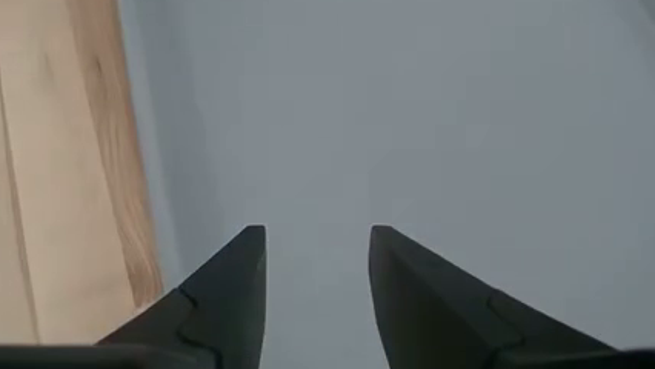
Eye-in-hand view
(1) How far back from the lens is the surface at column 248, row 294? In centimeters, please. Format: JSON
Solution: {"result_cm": 7.6}
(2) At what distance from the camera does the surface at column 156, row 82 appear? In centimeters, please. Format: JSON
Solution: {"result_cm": 26.9}
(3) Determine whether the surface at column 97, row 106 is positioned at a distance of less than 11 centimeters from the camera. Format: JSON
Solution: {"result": false}
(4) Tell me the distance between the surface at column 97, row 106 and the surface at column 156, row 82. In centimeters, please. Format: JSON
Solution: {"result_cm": 3.5}
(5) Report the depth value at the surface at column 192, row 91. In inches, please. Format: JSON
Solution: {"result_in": 10.8}
